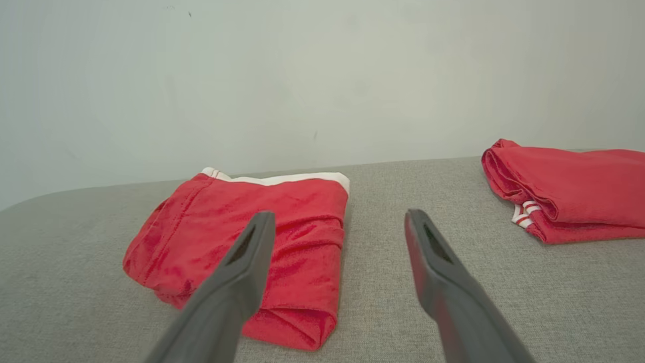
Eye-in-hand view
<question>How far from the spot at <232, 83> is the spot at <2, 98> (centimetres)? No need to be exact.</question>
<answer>55</answer>
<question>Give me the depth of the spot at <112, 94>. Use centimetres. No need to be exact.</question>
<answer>72</answer>
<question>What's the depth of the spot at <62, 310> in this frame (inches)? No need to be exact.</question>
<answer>11</answer>
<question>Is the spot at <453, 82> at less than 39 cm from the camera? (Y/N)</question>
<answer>N</answer>
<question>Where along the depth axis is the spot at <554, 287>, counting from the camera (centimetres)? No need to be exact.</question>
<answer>22</answer>
